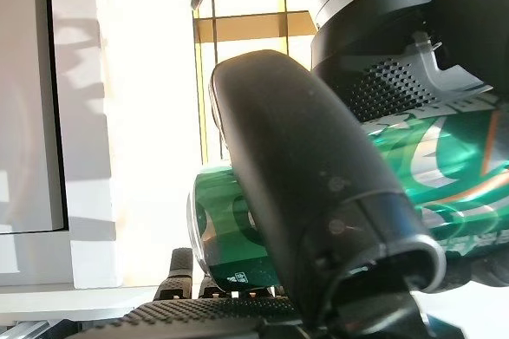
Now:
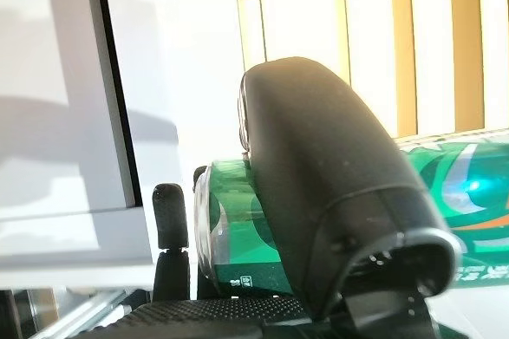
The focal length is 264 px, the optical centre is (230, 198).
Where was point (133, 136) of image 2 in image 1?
[64, 158]
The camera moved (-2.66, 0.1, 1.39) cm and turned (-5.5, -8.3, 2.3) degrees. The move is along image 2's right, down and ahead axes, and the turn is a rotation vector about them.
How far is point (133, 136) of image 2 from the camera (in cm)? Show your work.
Same point in image 1: (64, 158)
Lens distortion: small
With the camera's turn undone = (64, 158) rotated by (5.5, 8.3, -2.3) degrees = (109, 141)
Parallax in x = 109 − 133 = -24 px
Pixels from centre = 109 − 230 = -121 px
Depth = (focal length × move right − pixels from centre × move ahead) / parallax = (264 × (-2.66) − (-121) × 1.39) / (-24) = (-702.24 − (-168.19)) / (-24) = -534.05 / (-24) = 22.3 cm
